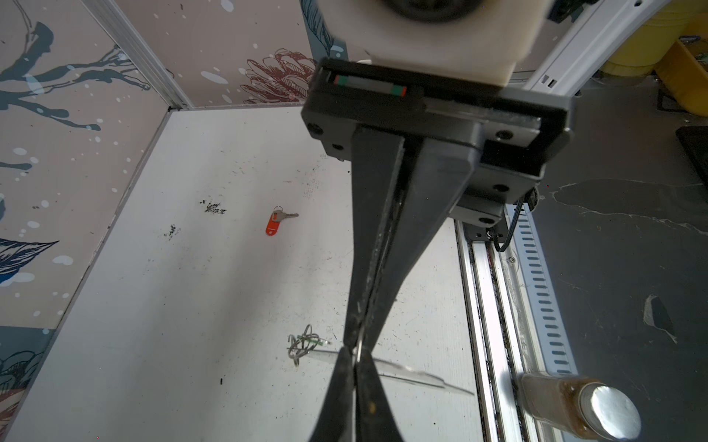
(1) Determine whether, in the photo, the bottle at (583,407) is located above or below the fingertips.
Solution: below
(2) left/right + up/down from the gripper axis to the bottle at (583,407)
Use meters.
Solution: 0.229 m to the right, then 0.179 m down
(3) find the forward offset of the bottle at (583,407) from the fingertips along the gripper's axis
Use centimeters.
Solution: 7.5 cm
